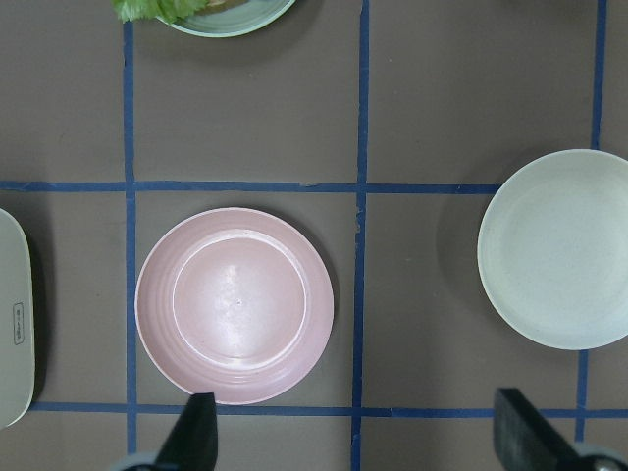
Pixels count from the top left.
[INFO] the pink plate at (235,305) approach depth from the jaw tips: 32.1 centimetres
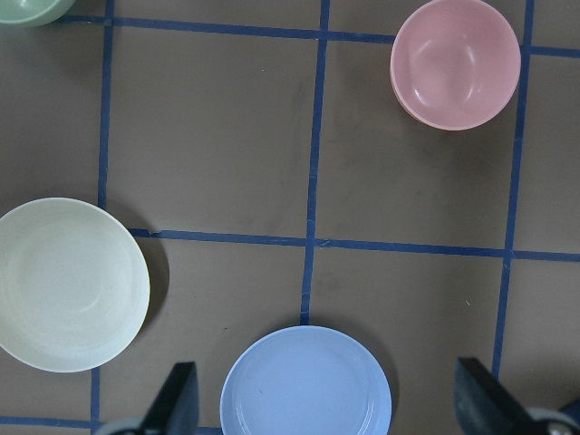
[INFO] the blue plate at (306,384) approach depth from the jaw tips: 33.2 centimetres
